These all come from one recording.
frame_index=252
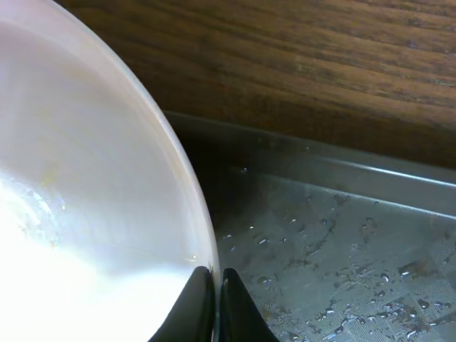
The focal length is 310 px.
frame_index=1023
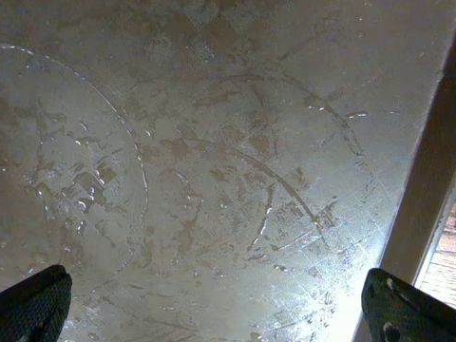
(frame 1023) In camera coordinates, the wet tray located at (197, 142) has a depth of 15.3 centimetres.
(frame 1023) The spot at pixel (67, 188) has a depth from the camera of 16.7 centimetres.
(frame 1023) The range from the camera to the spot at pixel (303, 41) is 13.5 centimetres.
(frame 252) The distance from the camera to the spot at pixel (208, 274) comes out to 8.6 centimetres.
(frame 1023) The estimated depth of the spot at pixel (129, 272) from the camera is 18.0 centimetres.
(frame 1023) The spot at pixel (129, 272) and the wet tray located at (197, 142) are 9.0 centimetres apart.
